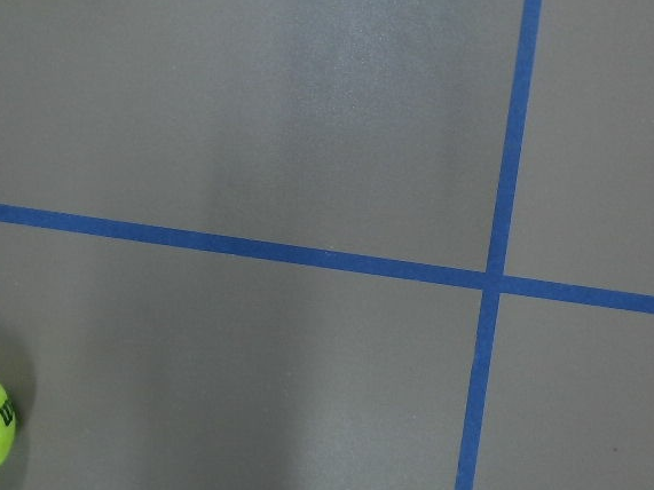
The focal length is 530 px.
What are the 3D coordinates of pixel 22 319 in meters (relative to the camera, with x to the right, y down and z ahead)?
(-0.178, 0.044, 0.303)

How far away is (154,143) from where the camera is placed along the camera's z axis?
308mm

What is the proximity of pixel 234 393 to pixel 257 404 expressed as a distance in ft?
0.049

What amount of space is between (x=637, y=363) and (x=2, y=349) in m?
0.368

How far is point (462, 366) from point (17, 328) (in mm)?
259

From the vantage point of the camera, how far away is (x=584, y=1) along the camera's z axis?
1.025 ft

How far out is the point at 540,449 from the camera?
306 mm

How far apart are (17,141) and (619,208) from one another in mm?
353

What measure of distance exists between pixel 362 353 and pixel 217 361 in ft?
0.278

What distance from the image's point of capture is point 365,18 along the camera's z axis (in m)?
0.311

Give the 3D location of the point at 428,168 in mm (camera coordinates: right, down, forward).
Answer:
(59, -44, 309)

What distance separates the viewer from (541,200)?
31.0cm

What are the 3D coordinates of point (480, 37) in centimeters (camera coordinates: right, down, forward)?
(8.9, -12.1, 31.1)

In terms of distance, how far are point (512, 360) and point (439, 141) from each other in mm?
134

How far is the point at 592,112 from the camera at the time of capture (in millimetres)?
311

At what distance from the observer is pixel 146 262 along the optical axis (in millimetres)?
306

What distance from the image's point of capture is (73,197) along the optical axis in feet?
1.005

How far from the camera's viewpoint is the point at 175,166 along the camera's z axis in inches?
12.11
